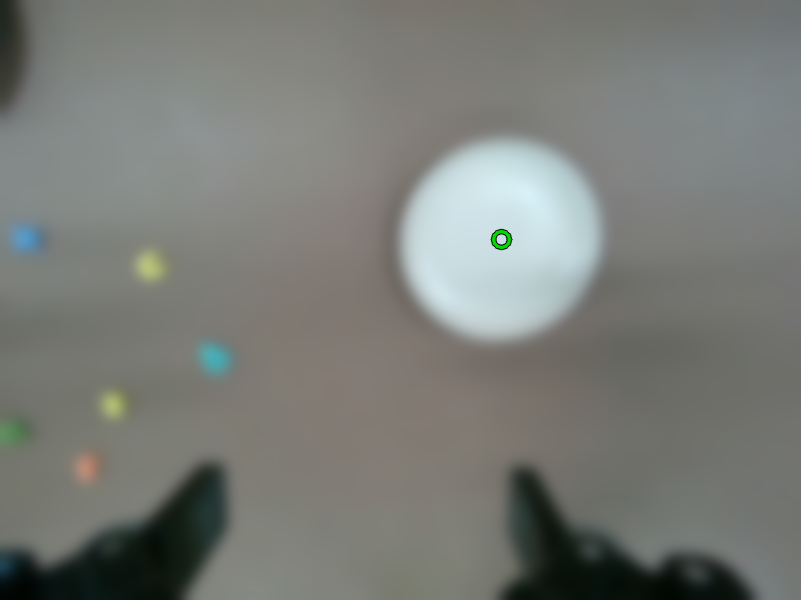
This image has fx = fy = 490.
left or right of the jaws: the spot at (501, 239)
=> right
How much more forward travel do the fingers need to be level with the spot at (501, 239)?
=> 346 millimeters
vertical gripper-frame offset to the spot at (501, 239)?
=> 85 millimeters up
